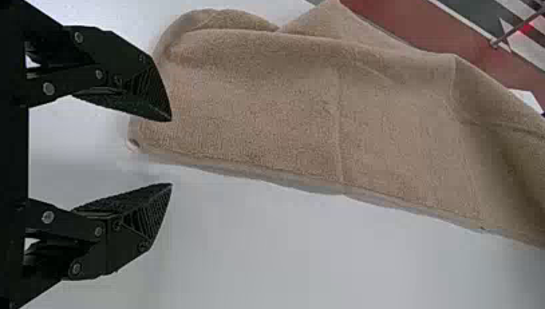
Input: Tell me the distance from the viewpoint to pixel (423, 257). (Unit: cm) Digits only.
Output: 27.5
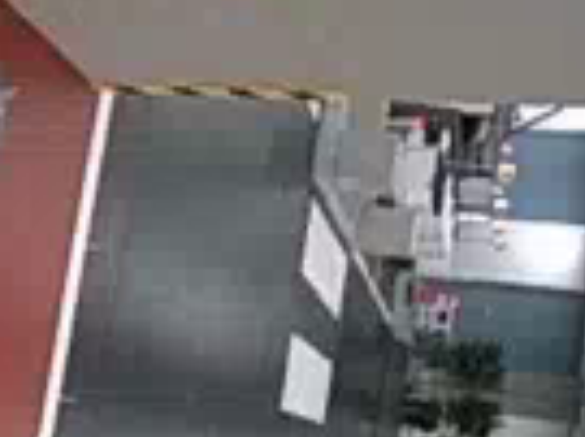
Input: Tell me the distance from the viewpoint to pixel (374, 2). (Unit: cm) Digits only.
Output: 225.4
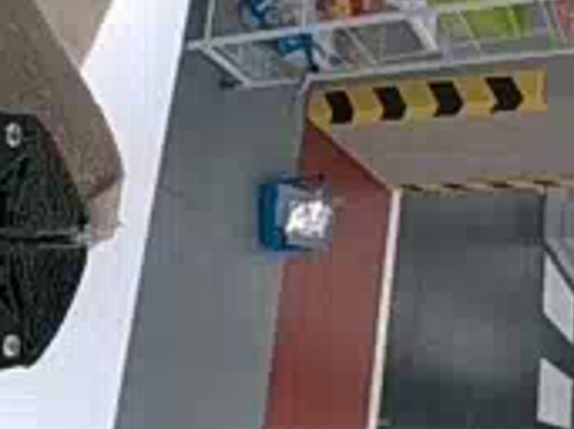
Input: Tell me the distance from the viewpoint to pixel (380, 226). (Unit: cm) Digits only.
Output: 311.0
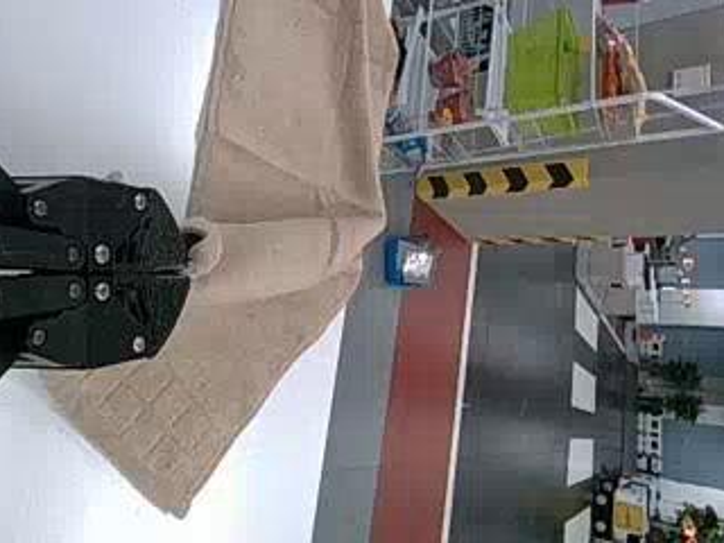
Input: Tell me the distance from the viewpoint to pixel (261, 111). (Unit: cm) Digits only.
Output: 45.3
